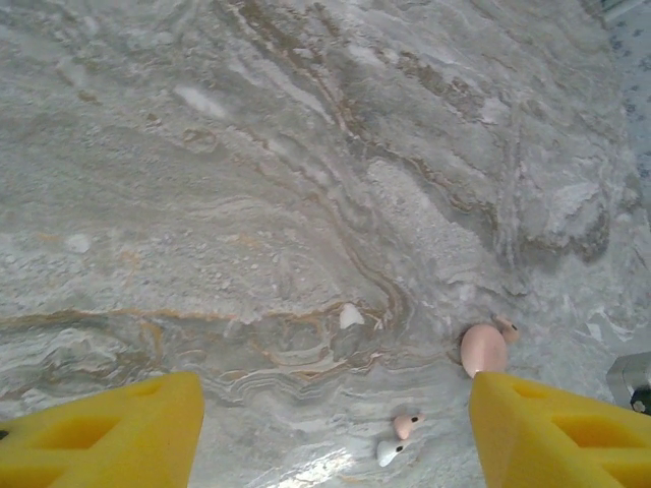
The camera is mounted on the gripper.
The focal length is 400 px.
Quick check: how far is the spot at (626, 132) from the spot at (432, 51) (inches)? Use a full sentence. From the spot at (626, 132) to the spot at (432, 51) it is 16.7 in.
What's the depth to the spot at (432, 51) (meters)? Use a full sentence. Along the camera's viewing axis, the spot at (432, 51) is 0.390 m out.
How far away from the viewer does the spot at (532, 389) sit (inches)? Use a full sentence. Relative to the camera, the spot at (532, 389) sits at a depth of 3.1 in.
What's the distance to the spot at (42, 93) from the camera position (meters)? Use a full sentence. The spot at (42, 93) appears at a camera distance of 0.211 m.
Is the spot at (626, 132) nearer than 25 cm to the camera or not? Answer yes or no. No
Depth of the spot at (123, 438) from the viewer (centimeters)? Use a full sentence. From the viewpoint of this photo, the spot at (123, 438) is 6.3 cm away.
